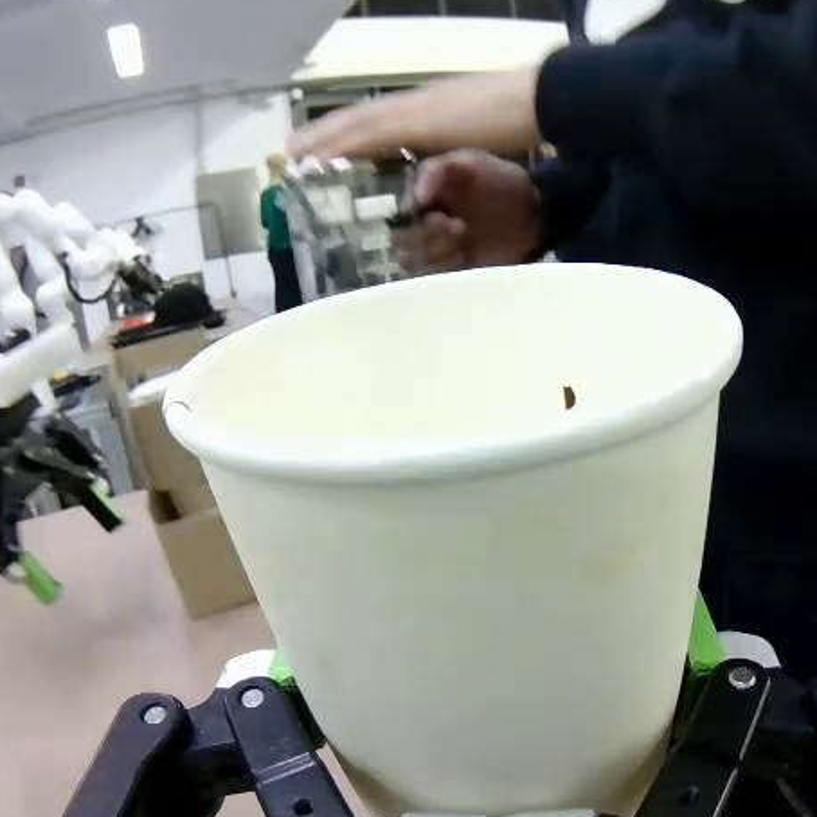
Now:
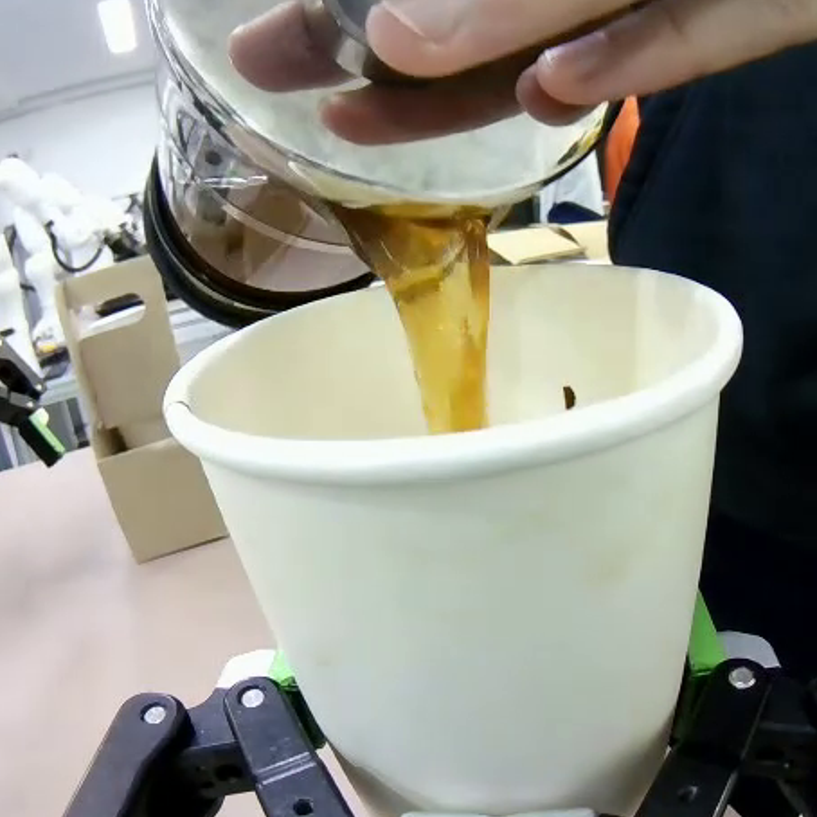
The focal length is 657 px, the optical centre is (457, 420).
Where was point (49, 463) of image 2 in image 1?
[109, 528]
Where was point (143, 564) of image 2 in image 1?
[197, 620]
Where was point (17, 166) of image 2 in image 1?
[31, 198]
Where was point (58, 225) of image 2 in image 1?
[72, 257]
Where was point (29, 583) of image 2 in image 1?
[86, 638]
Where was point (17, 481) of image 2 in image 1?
[55, 528]
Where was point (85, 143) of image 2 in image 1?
[93, 166]
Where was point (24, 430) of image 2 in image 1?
[85, 499]
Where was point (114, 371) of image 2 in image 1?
[164, 437]
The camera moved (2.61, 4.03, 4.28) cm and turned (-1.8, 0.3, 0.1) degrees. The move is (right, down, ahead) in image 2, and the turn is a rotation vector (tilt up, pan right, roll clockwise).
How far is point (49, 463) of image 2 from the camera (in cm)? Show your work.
Same point in image 1: (109, 528)
Lens distortion: too large to triangulate
Depth by eye ≈ 42.2 cm
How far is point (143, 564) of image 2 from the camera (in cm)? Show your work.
Same point in image 1: (197, 620)
Lens distortion: too large to triangulate
Depth by eye ≈ 47.2 cm
